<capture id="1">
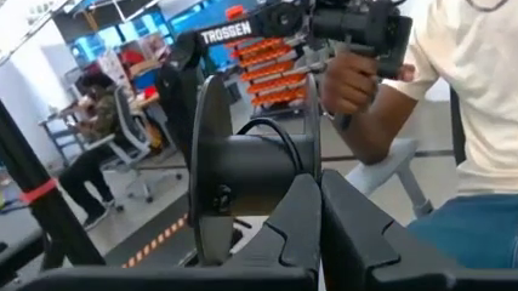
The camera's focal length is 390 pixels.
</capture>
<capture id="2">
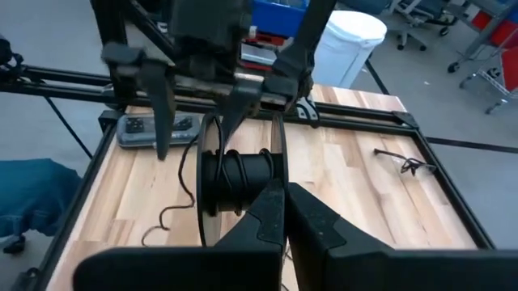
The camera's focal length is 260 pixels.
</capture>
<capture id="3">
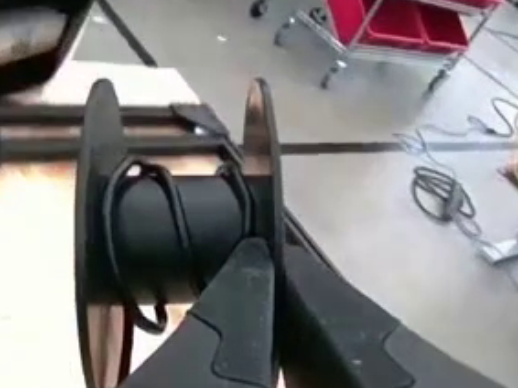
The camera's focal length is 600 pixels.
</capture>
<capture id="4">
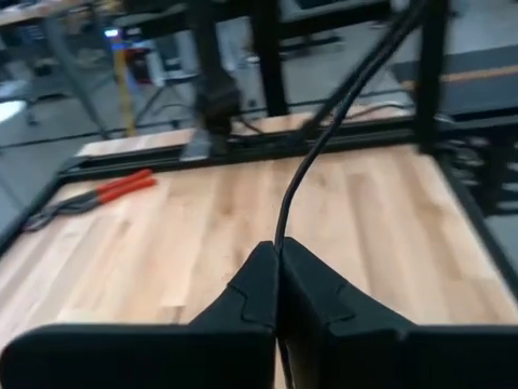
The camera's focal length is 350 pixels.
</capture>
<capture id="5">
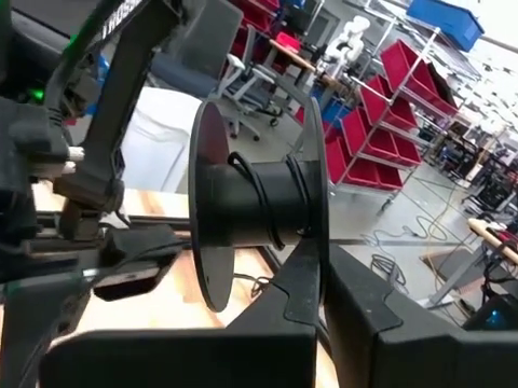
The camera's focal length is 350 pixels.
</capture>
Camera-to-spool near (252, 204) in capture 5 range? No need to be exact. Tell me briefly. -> Around 124 millimetres.
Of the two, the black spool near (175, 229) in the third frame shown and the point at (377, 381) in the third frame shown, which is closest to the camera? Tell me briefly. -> The point at (377, 381) in the third frame shown.
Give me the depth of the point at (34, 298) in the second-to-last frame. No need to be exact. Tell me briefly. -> Somewhere near 499 millimetres.
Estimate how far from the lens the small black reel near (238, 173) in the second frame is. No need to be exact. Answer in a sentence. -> The small black reel near (238, 173) in the second frame sits about 125 millimetres away.
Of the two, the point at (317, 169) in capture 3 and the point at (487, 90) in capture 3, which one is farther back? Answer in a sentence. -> I think the point at (487, 90) in capture 3.
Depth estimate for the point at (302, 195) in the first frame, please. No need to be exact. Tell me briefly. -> Depth: 86 millimetres.
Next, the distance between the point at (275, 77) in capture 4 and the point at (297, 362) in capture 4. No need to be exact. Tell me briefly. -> ~1049 millimetres
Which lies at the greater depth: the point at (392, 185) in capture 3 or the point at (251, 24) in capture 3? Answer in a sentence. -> The point at (251, 24) in capture 3 is the more distant one.
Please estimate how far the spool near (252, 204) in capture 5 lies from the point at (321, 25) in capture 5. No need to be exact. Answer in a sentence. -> The distance is about 5039 millimetres.
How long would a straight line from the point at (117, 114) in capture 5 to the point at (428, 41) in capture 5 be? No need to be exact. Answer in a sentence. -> I get 2958 millimetres.
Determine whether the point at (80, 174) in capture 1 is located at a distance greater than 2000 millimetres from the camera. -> yep
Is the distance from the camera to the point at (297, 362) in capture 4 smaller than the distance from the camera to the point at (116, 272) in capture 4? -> yep
